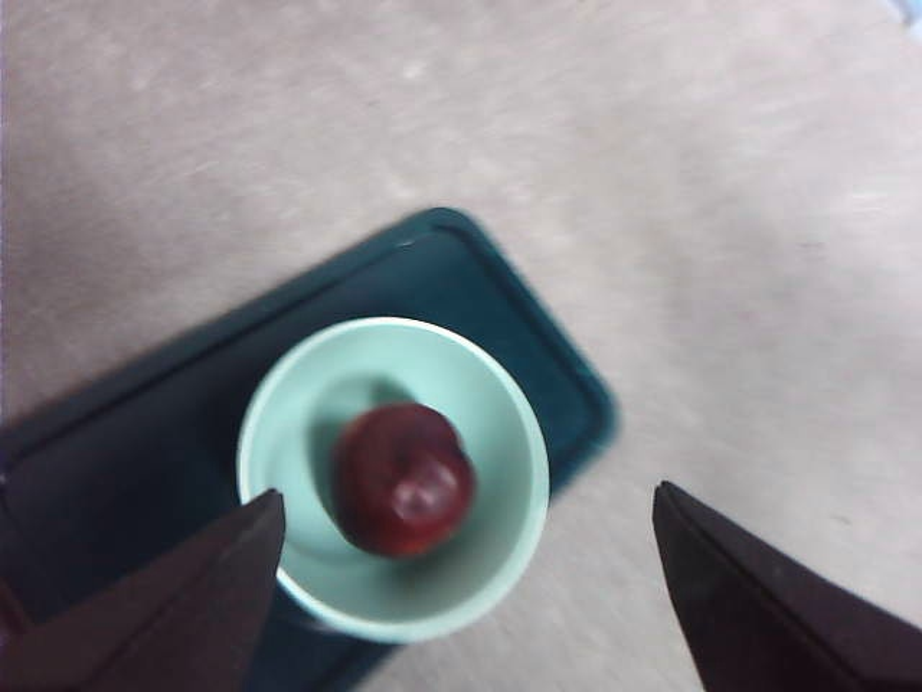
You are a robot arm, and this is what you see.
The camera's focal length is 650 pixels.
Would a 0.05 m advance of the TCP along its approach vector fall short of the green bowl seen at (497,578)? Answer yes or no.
yes
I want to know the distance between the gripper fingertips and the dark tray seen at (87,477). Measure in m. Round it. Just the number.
0.21
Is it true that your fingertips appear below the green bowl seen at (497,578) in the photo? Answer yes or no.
no
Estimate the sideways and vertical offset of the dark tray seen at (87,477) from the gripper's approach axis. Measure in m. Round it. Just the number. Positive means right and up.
[-0.16, -0.07]
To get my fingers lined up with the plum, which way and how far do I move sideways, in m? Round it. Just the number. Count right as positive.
-0.03
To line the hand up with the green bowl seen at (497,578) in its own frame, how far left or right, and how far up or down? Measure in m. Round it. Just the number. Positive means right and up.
[0.01, -0.11]
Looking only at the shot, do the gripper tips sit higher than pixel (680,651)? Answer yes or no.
yes
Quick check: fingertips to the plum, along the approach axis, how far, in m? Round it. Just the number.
0.12
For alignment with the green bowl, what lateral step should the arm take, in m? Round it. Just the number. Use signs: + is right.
0.01
